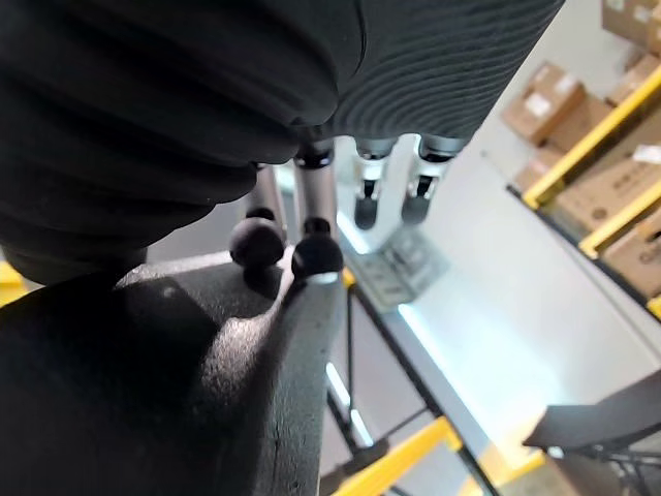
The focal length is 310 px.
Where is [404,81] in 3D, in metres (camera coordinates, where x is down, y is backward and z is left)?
(-0.039, -0.067, -0.017)

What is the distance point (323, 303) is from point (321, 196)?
0.04 metres

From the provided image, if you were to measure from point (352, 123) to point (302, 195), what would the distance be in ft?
0.15

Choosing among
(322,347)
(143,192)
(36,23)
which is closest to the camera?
(36,23)

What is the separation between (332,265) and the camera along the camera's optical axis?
0.11 metres

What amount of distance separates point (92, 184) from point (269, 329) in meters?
0.05

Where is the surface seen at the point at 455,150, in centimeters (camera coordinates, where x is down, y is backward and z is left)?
(-3.7, -10.5, -4.4)

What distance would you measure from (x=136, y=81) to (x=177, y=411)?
2.05 inches

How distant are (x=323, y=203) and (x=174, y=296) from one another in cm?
6.5

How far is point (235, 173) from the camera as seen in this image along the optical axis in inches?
2.80

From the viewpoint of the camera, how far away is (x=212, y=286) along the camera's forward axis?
0.09 m

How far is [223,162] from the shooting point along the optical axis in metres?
0.07

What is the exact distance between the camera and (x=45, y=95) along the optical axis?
0.146ft

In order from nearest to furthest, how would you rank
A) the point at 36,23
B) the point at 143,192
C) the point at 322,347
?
the point at 36,23, the point at 143,192, the point at 322,347

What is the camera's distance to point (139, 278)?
3.18 inches

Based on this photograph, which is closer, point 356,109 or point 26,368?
point 26,368

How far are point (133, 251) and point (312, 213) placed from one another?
64mm

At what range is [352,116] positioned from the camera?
80 millimetres

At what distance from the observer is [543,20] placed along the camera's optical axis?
63 millimetres

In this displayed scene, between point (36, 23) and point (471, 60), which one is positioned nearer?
point (36, 23)

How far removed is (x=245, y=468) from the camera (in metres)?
0.06

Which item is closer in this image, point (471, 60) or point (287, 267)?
point (471, 60)

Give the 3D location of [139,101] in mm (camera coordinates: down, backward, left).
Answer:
(-24, -47, 28)
